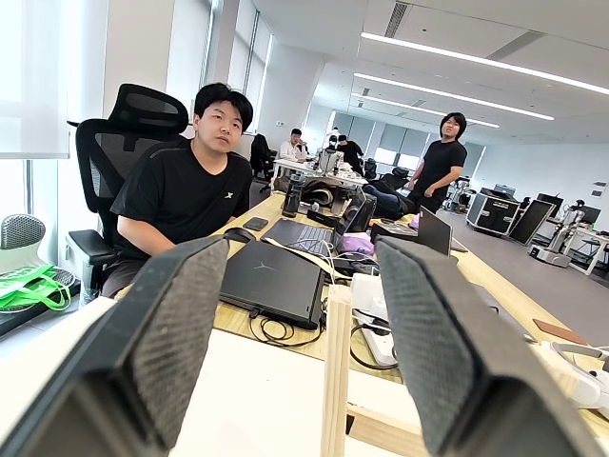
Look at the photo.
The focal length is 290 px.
The depth of point (273, 371) is 44.8 centimetres.
As for point (199, 245) and point (223, 166), the farther away is point (223, 166).
Between point (182, 147) and point (252, 362), the more distant from the lens is point (182, 147).
